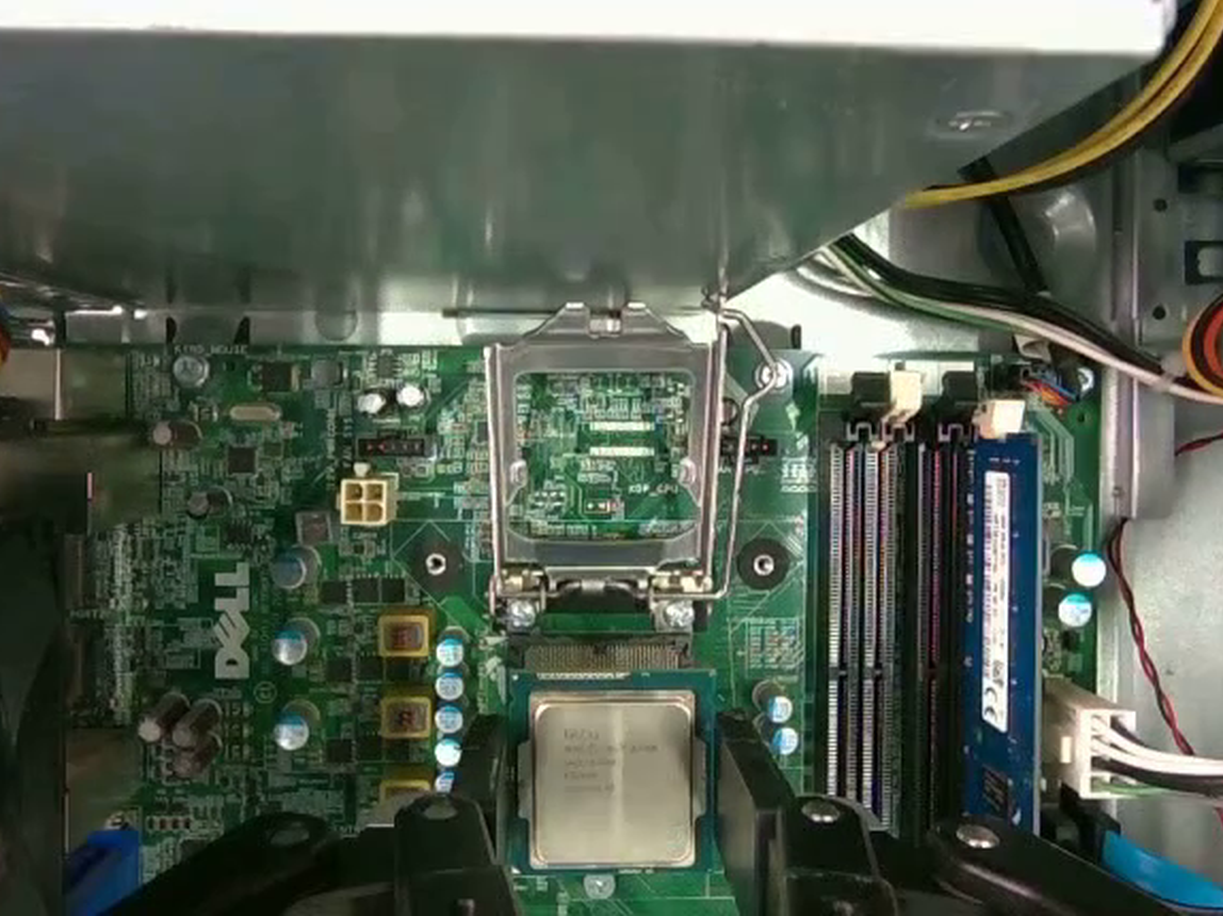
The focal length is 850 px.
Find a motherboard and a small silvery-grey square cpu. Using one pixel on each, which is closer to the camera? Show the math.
Motherboard: at (301, 638), depth ≈ 18.3 cm
Small silvery-grey square cpu: at (610, 750), depth ≈ 15.0 cm
Comparison: 15.0 < 18.3
Closer to the camera: small silvery-grey square cpu
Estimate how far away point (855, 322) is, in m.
0.203
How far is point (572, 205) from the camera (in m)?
0.095
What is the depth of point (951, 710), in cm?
18.9
